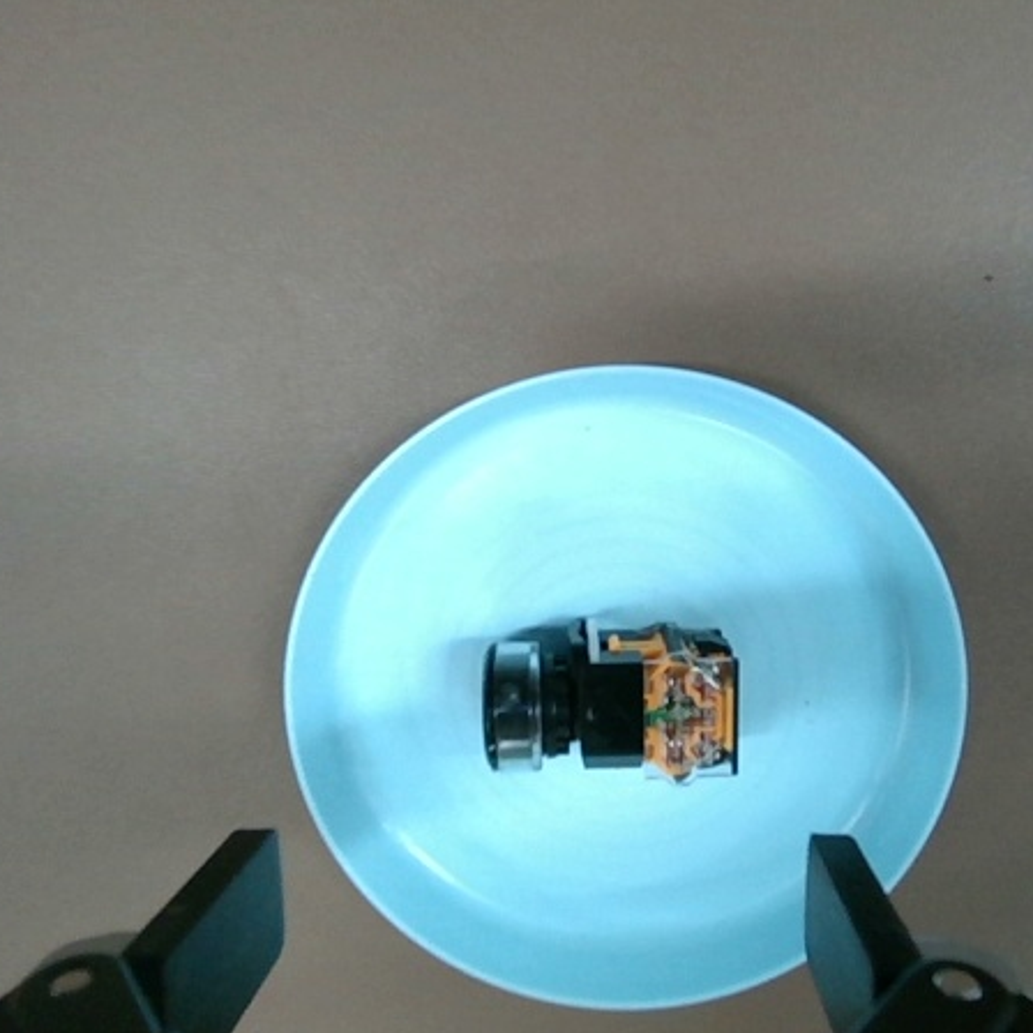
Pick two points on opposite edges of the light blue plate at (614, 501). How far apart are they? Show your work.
True size ≈ 18.5 cm
Edge pixels: (368, 898), (880, 471)
Apparent size = √((880 − 368)² + (898 − 471)²) = 667 px
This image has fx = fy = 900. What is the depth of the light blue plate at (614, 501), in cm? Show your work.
Depth = focal length × true size ÷ apparent size = 900 × 18.5 ÷ 667 = 25.0 cm
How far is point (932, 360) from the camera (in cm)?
24.4
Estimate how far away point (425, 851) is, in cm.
26.6
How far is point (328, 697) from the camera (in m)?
0.251
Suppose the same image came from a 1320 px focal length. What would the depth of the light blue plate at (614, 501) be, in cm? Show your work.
Depth = focal length × true size ÷ apparent size = 1320 × 18.5 ÷ 667 = 36.6 cm
